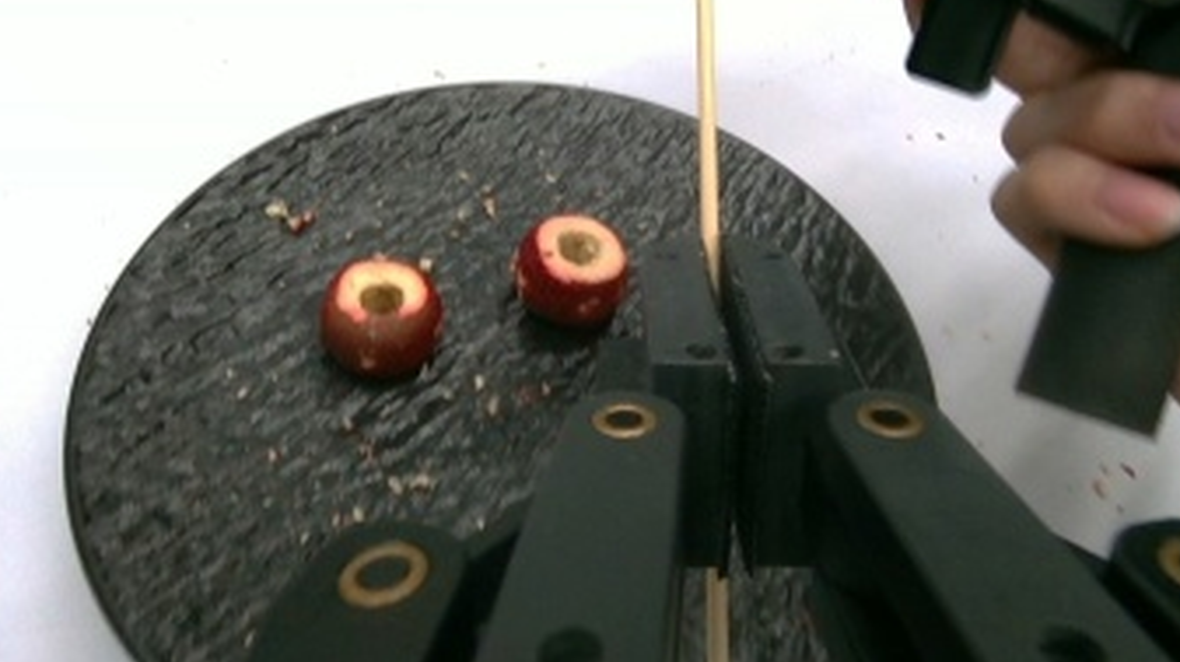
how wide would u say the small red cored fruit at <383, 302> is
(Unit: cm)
2.8 cm
